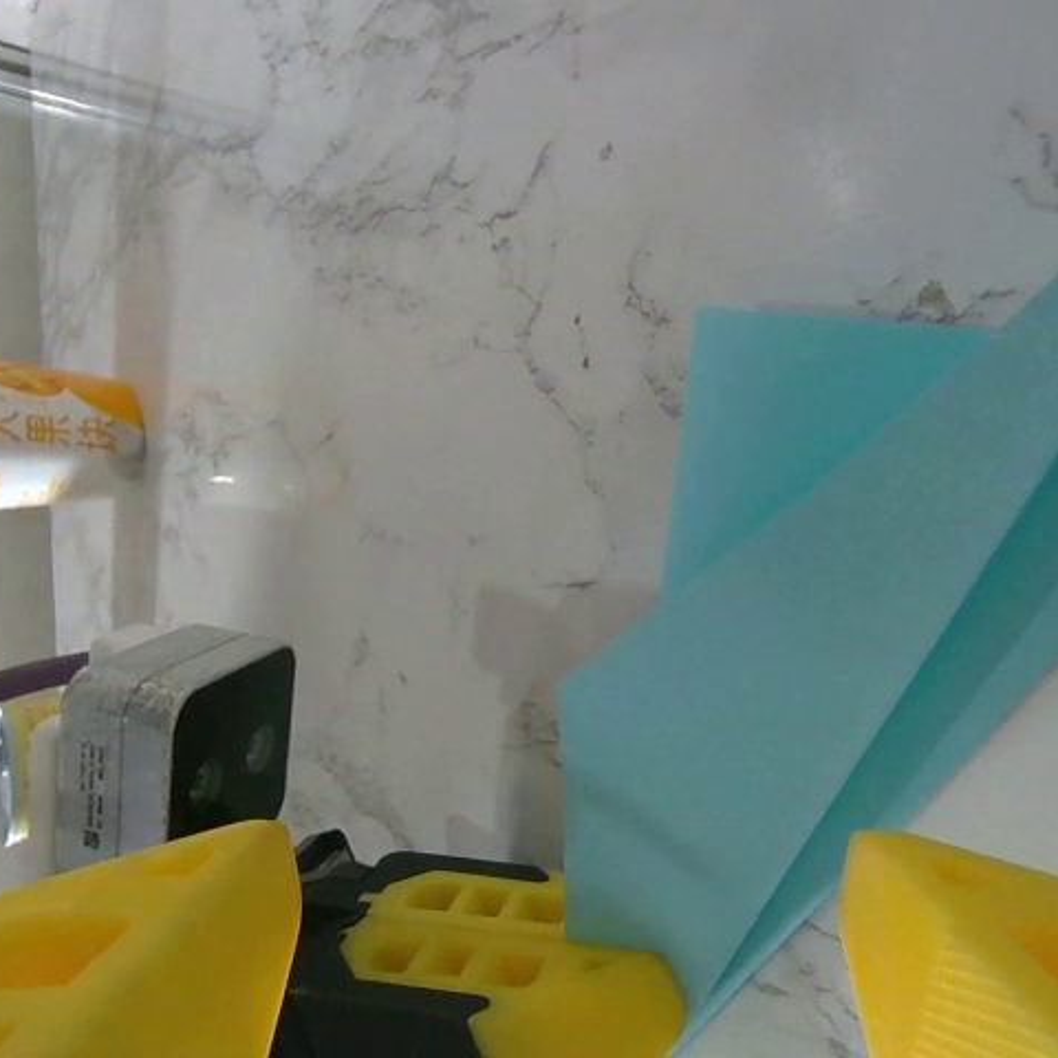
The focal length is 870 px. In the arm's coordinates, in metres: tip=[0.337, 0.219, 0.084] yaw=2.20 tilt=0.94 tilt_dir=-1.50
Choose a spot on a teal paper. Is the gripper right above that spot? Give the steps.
Teal paper: at (715, 728)
Going straight down, the gripper lands at: (893, 766)
Error right in the image: about -0.023 m
Error up in the image: about 0.004 m
Image right, in the arm's axes = (cos(yaw), sin(yaw)) = (cos(2.20), sin(2.20)) = (-0.589, 0.808)
Image up, in the arm's axes = (-sin(yaw), cos(yaw)) = (-0.808, -0.589)
Move = error right * image right + error up * image up = -0.023 * (-0.589, 0.808) + 0.004 * (-0.808, -0.589) = (0.010, -0.021) m
Target = tip + move = (0.337, 0.219) + (0.010, -0.021) = (0.347, 0.198) m
Length of the move = sqrt(0.010^2 + (-0.021)^2) = 0.023 m
Lined up (within 0.02 m)? 0.023 >= 0.02, so no
